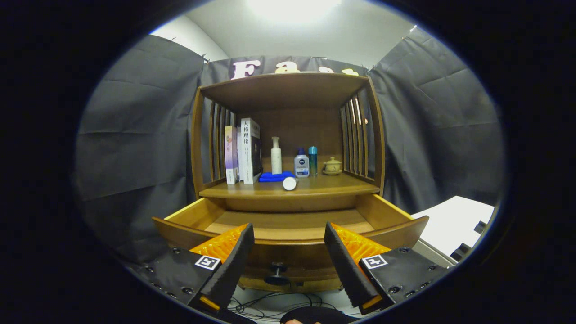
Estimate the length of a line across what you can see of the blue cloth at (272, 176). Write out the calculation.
True size ≈ 13.0 cm
Opposite edges: (259, 177), (295, 175)
Size in pixels = √((295 − 259)² + (177 − 175)²) = 36 px
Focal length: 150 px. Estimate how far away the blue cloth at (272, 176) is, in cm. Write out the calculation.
Depth = focal length × true size ÷ size in pixels = 150 × 13.0 ÷ 36 = 54.2 cm
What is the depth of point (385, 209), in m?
0.271
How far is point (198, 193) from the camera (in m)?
0.358
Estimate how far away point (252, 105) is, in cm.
58.0
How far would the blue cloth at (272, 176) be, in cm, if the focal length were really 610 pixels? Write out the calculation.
Depth = focal length × true size ÷ size in pixels = 610 × 13.0 ÷ 36 = 220.3 cm
